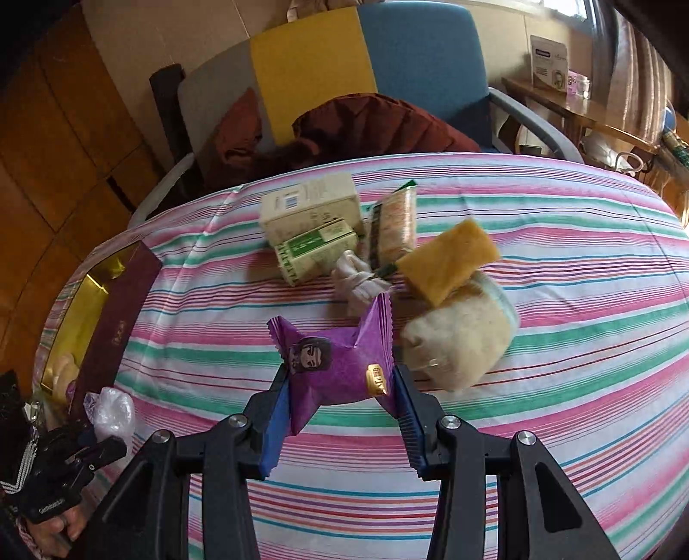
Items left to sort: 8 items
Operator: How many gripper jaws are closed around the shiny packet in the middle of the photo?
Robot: Two jaws
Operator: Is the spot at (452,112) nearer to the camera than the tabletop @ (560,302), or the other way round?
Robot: tabletop @ (560,302)
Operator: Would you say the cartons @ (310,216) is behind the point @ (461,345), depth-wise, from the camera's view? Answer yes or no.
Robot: yes
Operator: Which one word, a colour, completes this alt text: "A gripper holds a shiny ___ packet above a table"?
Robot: Purple
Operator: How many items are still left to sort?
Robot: There are 8 items left to sort.
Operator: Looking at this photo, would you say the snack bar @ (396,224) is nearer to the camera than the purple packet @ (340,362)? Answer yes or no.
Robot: no
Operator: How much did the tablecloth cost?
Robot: The photo can't tell us what the tablecloth cost.
